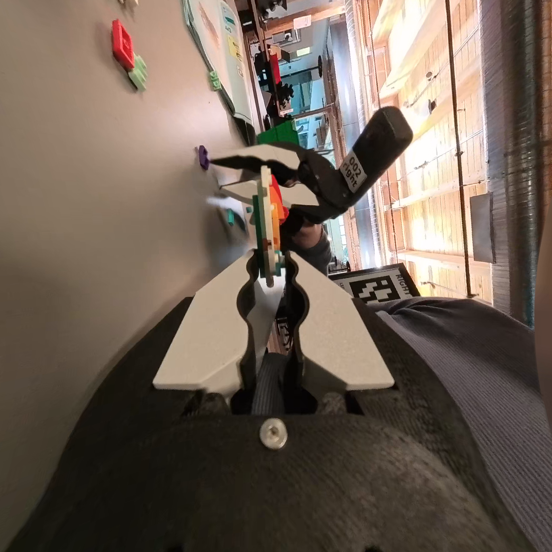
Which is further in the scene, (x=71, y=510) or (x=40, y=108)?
(x=40, y=108)

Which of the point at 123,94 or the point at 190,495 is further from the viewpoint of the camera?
the point at 123,94

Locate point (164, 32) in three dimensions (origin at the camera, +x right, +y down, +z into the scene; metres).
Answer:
(-0.076, -0.165, 0.157)

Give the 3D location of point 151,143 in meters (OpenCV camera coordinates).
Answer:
(-0.064, -0.068, 0.119)

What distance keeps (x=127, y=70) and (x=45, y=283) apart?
109 millimetres

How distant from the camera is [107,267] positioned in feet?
0.262

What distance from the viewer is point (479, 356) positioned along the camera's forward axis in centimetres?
24.1

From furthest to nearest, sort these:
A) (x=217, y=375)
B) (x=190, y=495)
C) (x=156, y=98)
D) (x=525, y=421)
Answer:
(x=525, y=421), (x=156, y=98), (x=217, y=375), (x=190, y=495)

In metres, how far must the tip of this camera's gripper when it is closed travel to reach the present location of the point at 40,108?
0.114

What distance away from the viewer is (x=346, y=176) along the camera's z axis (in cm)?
27.9

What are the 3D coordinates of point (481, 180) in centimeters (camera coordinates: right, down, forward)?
(257.4, -118.9, 289.8)

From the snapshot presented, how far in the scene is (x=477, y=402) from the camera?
0.636 ft

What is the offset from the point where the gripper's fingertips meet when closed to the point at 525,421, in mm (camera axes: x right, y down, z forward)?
(191, 126, 25)

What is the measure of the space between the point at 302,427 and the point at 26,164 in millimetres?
95

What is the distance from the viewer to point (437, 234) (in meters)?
4.631

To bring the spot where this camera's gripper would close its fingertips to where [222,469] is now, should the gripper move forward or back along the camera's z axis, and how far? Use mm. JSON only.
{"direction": "back", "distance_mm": 107}

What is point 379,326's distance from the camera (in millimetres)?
83

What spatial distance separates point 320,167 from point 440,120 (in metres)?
5.279

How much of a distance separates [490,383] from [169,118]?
0.333 m

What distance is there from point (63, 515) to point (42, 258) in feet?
0.184

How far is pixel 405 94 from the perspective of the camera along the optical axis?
4.910 m

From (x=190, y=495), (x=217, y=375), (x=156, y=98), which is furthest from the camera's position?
(x=156, y=98)

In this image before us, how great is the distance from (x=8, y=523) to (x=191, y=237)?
12.3 cm

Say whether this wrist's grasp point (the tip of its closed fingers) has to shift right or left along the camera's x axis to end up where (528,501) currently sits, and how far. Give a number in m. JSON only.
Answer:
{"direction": "right", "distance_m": 0.150}

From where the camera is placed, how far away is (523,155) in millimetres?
1898

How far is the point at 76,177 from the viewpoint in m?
0.074

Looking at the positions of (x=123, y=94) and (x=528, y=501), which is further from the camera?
(x=528, y=501)
